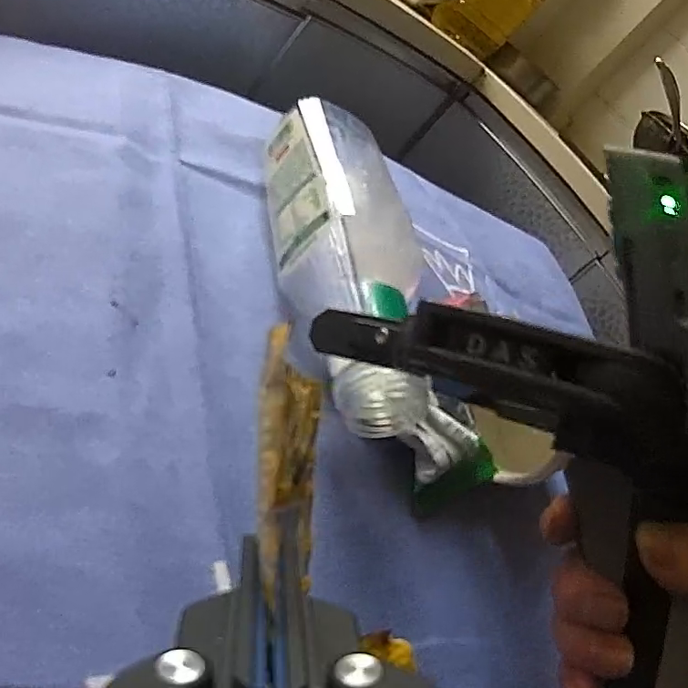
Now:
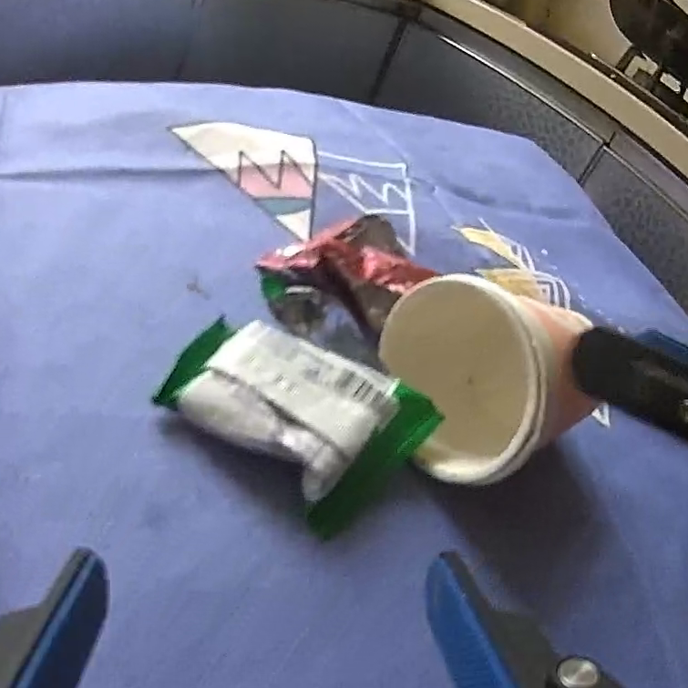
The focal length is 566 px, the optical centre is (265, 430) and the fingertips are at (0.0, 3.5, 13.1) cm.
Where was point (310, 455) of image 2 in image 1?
[431, 449]
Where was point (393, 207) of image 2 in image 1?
[462, 286]
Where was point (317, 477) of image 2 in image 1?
[432, 466]
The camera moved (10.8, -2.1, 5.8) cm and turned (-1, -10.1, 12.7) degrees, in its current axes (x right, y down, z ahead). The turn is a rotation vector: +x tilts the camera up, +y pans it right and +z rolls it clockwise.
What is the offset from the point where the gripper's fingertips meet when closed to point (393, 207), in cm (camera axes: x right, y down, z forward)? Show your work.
In image 1: (462, 286)
Lens distortion: large, but it mostly cancels out here
With the camera's turn undone = (462, 286) rotated by (1, 10.1, -12.7) degrees = (541, 209)
Disparity in x = 541 - 393 = 148 px
Pixels from centre = 541 - 265 = 276 px
Depth = (focal length · move right - pixels from centre · move ahead) / disparity = (566 · 10.8 - 276 · 5.8) / 148 = (6112.8 - 1600.8) / 148 = 4512 / 148 = 30.5 cm
Right of the camera ≈ 7.4 cm
Down from the camera ≈ -13.0 cm
From the fingertips = (right, down, depth) - fingertips = (7.4, -13.0, 30.5) - (0.0, 3.5, 13.1) = (7.4, -16.5, 17.4) cm
Between the fingers? no
